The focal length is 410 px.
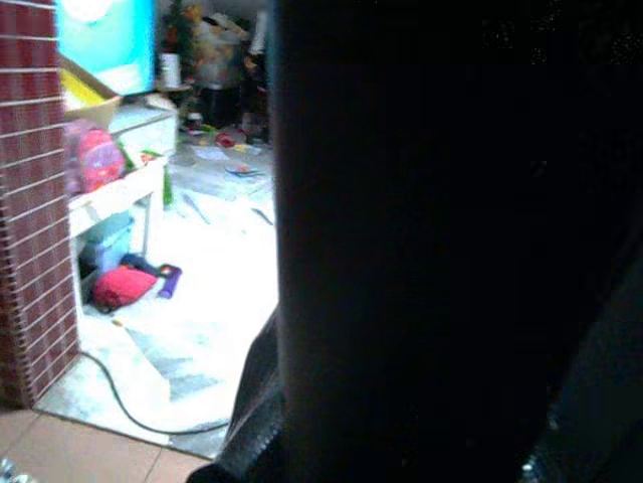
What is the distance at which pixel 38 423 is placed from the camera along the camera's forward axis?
0.89 metres

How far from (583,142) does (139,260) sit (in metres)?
1.48

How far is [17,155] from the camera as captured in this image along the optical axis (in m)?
0.70

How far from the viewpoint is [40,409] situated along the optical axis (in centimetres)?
91.2

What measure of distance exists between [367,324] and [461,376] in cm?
1.6

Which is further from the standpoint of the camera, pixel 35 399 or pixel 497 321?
pixel 35 399

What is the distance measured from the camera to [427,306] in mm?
59

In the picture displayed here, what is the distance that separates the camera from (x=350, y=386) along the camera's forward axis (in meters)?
0.07

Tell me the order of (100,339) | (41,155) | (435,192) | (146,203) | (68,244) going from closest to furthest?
(435,192) < (41,155) < (68,244) < (100,339) < (146,203)

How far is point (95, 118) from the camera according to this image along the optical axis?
1.07m

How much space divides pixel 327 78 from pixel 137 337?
1255 millimetres

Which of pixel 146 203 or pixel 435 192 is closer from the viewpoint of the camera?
pixel 435 192

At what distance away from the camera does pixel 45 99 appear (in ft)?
2.38

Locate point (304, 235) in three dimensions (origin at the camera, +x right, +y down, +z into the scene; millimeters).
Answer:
(-2, 0, 57)

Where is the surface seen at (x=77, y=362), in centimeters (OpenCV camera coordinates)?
(-61.8, 32.2, 103.6)

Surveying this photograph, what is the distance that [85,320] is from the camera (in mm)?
1163

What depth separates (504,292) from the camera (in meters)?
0.06

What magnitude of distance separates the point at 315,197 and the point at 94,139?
1.14 metres

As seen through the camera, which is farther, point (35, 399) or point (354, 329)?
point (35, 399)

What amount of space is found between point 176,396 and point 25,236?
1.661 ft

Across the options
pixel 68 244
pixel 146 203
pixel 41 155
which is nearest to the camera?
pixel 41 155

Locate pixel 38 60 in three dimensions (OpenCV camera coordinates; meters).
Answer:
(-0.477, -0.296, 0.691)
